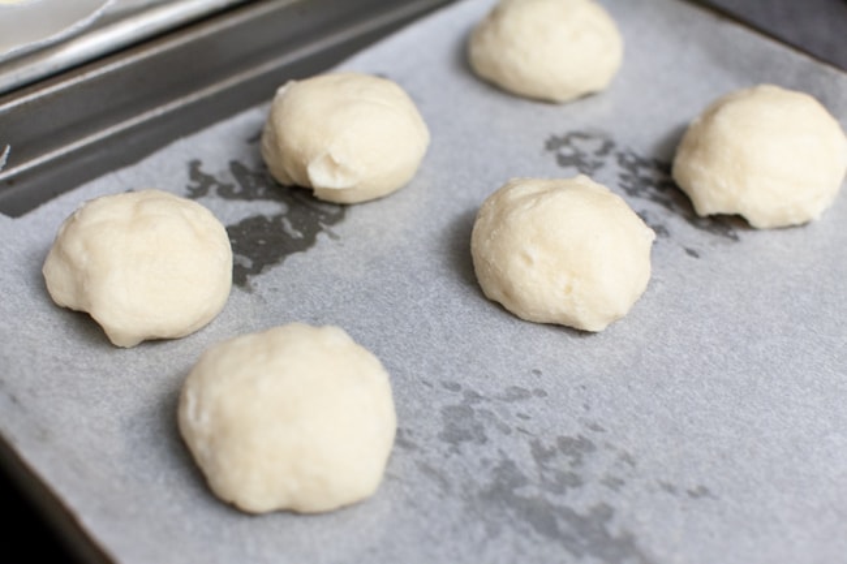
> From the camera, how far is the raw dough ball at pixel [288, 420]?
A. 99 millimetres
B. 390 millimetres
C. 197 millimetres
B. 390 millimetres
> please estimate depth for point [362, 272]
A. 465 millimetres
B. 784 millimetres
A. 465 millimetres
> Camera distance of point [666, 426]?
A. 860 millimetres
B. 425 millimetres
B. 425 millimetres
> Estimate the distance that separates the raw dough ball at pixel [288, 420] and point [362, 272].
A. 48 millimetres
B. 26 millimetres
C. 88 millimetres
C. 88 millimetres
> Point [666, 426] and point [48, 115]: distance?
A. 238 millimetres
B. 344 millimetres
A. 238 millimetres
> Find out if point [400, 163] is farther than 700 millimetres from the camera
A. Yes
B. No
B. No
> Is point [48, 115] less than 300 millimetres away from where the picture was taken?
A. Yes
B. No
B. No
